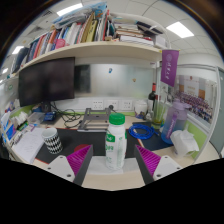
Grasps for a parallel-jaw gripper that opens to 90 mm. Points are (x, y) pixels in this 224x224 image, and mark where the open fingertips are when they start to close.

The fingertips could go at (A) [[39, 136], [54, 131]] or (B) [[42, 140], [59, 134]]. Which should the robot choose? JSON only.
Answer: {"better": "B", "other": "slips"}

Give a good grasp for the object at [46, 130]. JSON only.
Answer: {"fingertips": [[43, 141], [59, 134]]}

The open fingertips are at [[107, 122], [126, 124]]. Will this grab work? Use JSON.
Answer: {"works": true}

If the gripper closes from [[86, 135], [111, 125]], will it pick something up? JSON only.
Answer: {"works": false, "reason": "finger_hits_object"}

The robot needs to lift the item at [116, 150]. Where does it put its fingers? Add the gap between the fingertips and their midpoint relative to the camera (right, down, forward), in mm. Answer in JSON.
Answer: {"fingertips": [[103, 128], [128, 123]], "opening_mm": 75, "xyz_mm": [12, 41, 237]}

